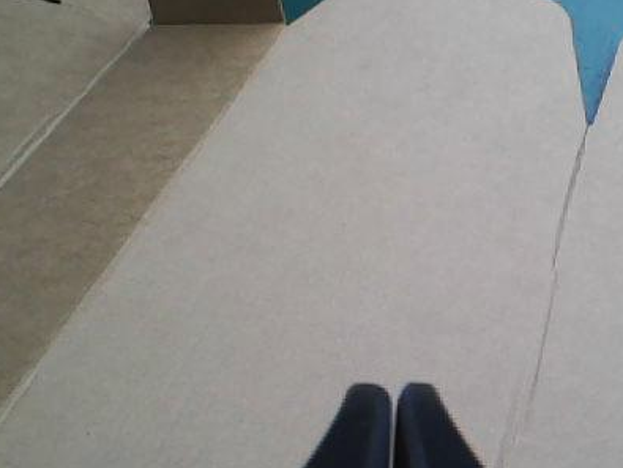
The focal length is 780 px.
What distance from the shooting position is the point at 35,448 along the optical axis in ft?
1.02

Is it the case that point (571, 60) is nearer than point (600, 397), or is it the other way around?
point (600, 397)

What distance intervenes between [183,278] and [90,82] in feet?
0.52

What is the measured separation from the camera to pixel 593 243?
1.208 ft

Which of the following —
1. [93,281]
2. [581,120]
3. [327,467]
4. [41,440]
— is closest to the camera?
[327,467]

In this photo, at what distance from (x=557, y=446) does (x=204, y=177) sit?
0.21 m

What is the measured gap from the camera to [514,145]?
41.5cm

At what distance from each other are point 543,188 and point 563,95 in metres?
0.08

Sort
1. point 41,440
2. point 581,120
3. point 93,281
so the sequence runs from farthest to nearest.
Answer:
1. point 581,120
2. point 93,281
3. point 41,440

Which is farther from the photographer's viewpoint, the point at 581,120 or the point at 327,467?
the point at 581,120

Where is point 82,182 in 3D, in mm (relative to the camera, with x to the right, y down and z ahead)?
(-114, -26, 407)

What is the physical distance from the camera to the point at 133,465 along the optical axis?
0.30 meters

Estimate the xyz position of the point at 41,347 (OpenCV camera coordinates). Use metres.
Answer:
(-0.113, 0.048, 0.342)

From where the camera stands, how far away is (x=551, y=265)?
361 mm

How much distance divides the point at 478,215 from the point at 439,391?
0.337ft

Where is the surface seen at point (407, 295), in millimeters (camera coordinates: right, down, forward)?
(44, 28, 352)

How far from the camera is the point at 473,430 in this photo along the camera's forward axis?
307mm

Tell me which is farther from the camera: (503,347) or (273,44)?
(273,44)

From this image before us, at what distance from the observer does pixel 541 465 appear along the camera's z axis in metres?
0.30

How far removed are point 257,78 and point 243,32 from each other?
0.150 ft

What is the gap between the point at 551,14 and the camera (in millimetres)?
494

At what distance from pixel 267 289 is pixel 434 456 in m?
0.27

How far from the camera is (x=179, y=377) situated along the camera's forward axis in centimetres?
32.9
